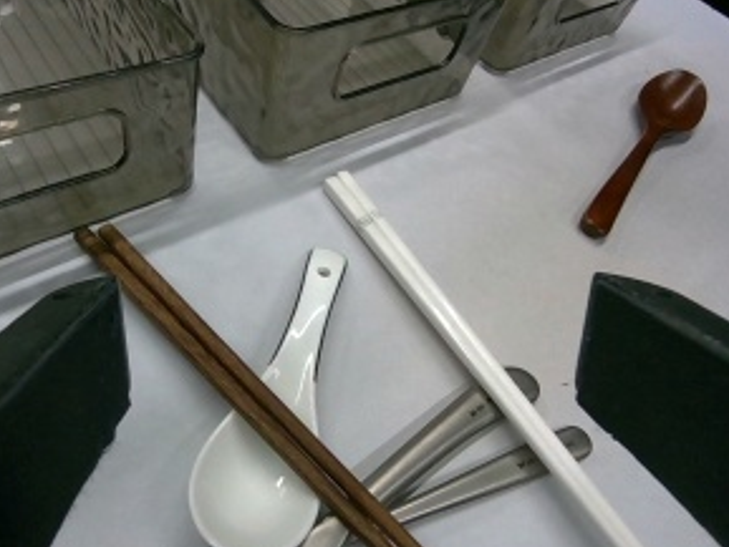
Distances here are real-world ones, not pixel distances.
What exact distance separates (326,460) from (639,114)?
1.081ft

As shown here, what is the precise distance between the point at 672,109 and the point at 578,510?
0.893 feet

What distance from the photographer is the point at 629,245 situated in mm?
309

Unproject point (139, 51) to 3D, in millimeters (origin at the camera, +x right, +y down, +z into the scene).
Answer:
(-105, -104, 243)

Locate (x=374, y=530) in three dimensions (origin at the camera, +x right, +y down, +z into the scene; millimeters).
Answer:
(3, 84, 182)

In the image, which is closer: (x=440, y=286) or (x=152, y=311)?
(x=152, y=311)

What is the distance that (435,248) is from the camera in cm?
27.3

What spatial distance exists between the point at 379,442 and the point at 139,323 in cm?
10.5

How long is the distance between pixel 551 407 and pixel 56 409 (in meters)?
0.213

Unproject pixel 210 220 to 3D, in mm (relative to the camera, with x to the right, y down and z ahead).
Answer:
(-71, -24, 247)

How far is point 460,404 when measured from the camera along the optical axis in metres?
0.225

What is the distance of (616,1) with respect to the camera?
397 mm

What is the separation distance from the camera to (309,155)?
285 millimetres

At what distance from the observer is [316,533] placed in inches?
7.04

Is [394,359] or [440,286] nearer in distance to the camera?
[394,359]

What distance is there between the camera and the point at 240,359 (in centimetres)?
20.1

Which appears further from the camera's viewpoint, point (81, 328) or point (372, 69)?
point (372, 69)

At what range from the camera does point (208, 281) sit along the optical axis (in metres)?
0.229

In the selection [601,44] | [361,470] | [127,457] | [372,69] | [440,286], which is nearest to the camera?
[127,457]

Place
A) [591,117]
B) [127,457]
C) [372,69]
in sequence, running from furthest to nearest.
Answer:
[591,117] > [372,69] > [127,457]

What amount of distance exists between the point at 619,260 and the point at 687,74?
0.176 meters

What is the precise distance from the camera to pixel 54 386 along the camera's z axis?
0.067 metres

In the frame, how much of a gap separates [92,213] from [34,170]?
44 mm
